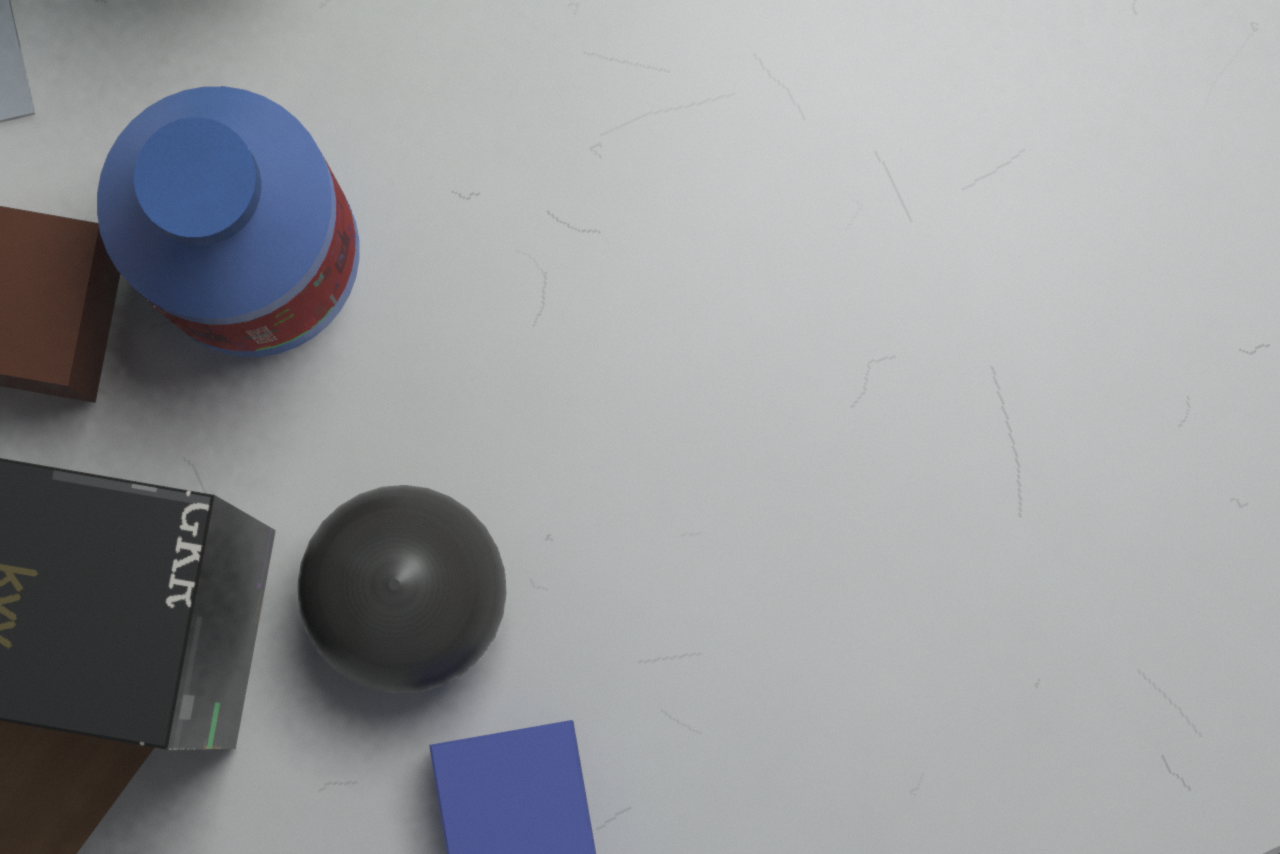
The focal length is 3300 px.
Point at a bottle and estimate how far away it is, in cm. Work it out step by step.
Pixel: (229, 221)
Opposite edges: (128, 282), (327, 165)
Span in pixels = √((327 - 128)² + (282 - 165)²) = 231 px
Actual span ≈ 5.9 cm
Distance from the camera = focal length · actual span / span in pixels = 3300 · 5.9 / 231 = 84.3 cm
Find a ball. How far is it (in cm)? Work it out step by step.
Pixel: (401, 589)
Opposite edges: (299, 574), (504, 603)
Span in pixels = √((504 - 299)² + (603 - 574)²) = 207 px
Actual span ≈ 5.5 cm
Distance from the camera = focal length · actual span / span in pixels = 3300 · 5.5 / 207 = 87.7 cm
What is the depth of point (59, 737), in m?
0.92
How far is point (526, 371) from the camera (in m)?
0.93
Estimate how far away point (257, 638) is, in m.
0.92
